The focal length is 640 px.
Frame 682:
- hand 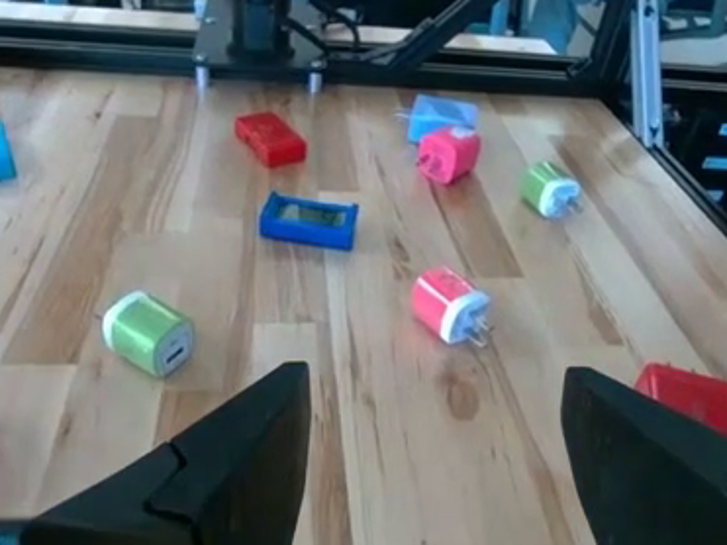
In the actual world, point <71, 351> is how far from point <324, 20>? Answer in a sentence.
Between point <71, 351> and point <324, 20>, the distance is 48.7 cm.
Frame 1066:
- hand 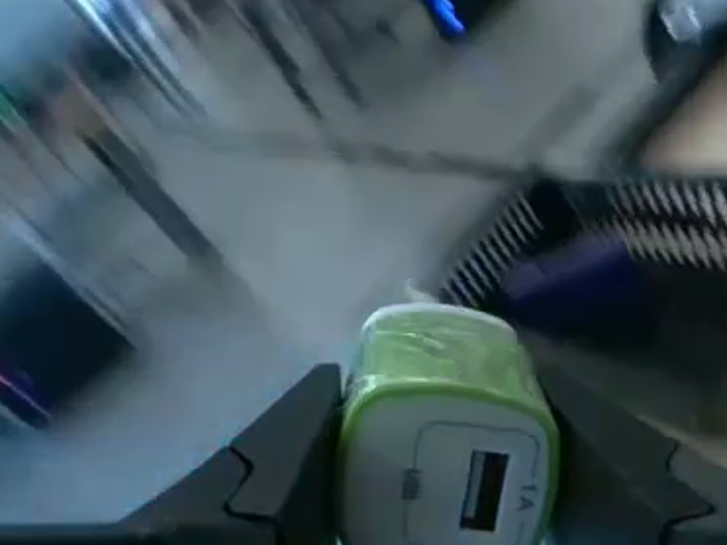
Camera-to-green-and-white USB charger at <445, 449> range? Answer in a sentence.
In this image, the depth of the green-and-white USB charger at <445, 449> is roughly 8.1 cm.
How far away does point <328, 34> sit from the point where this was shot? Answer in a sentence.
The z-distance from the camera to point <328, 34> is 301.1 cm.
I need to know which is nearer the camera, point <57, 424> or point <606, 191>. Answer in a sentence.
Depth-wise, of point <57, 424> and point <606, 191>, the nearer is point <606, 191>.
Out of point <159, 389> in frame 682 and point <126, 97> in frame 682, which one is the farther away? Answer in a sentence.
Of point <159, 389> in frame 682 and point <126, 97> in frame 682, the one sitting further away is point <126, 97> in frame 682.
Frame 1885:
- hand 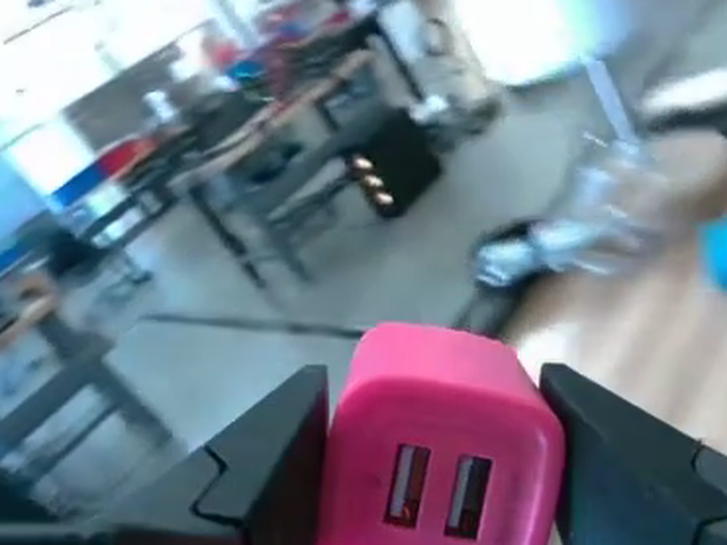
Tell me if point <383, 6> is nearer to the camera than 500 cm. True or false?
True
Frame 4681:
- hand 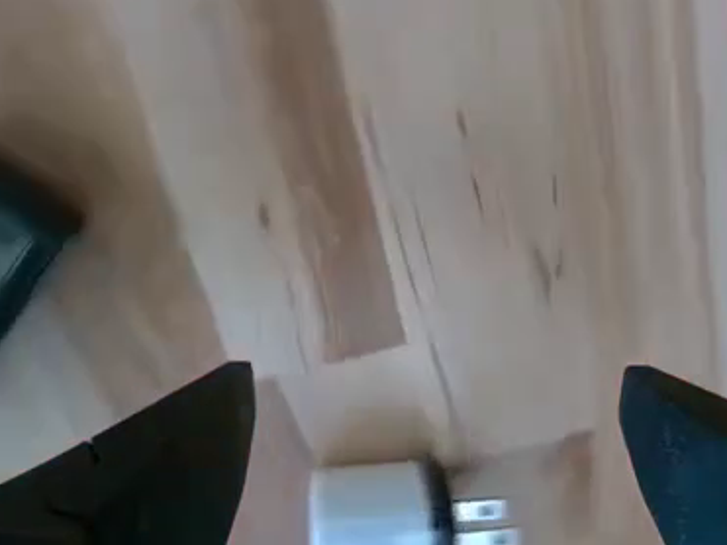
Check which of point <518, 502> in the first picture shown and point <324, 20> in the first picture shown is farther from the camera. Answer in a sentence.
When point <518, 502> in the first picture shown and point <324, 20> in the first picture shown are compared by camera distance, the farther is point <324, 20> in the first picture shown.
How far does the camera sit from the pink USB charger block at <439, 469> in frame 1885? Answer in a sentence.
From where the picture was taken, the pink USB charger block at <439, 469> in frame 1885 is about 8.7 cm away.
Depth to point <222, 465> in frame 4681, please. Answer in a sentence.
The camera is separated from point <222, 465> in frame 4681 by 9.0 cm.
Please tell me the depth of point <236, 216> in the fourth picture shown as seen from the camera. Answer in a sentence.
Measured from the camera, point <236, 216> in the fourth picture shown is 14.8 cm away.
